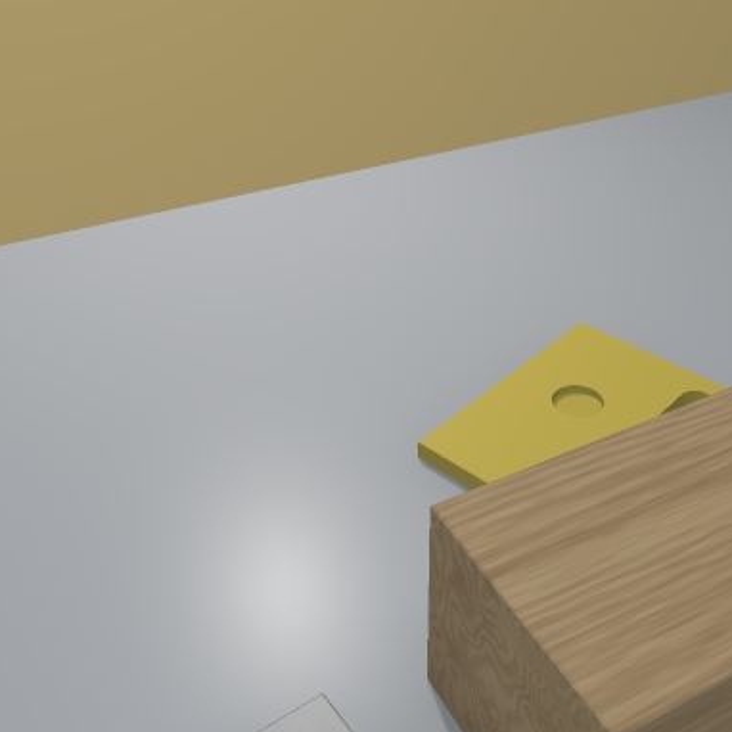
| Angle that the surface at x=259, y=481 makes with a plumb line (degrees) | 90° |
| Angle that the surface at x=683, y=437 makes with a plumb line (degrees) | 90° |
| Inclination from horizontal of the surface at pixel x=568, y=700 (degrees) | 89° |
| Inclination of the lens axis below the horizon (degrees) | 37° |
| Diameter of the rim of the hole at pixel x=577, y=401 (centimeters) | 3 cm |
